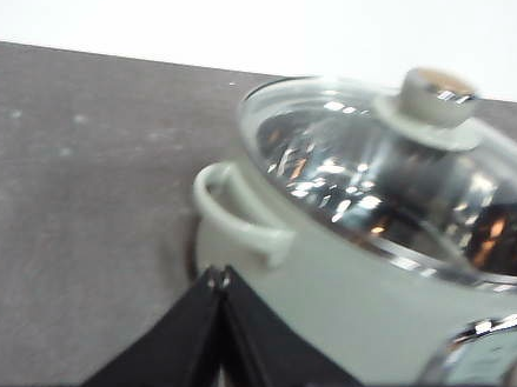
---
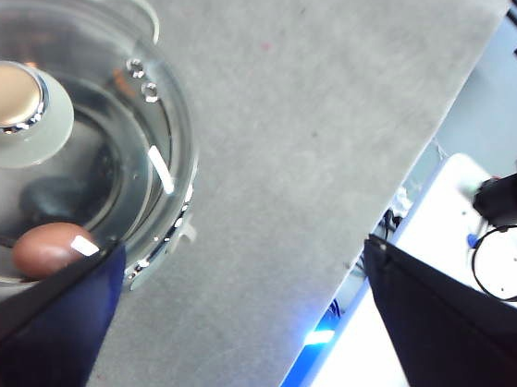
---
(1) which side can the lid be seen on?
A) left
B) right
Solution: A
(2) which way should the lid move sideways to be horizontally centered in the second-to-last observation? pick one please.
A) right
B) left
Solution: B
